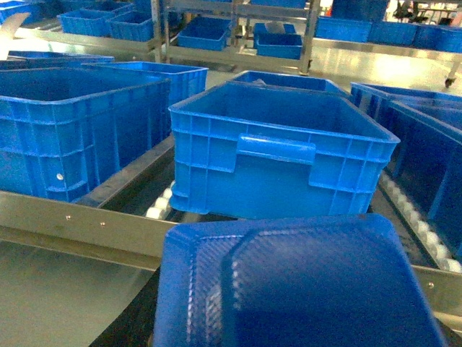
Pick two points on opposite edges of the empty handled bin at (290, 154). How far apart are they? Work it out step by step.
Real size: about 29.4 cm
Edge pixels: (175, 143), (385, 164)
Size in the image = sqrt((385 - 175)^2 + (164 - 143)^2) = 211 px
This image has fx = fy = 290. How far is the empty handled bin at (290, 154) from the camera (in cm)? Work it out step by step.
Depth = focal length * real size / size in the image = 290 * 29.4 / 211 = 40.4 cm
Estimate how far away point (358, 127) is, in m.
0.55
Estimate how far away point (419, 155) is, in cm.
57.9
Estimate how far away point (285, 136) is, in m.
0.39
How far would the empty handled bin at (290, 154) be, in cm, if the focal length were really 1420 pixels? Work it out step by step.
Depth = focal length * real size / size in the image = 1420 * 29.4 / 211 = 197.9 cm
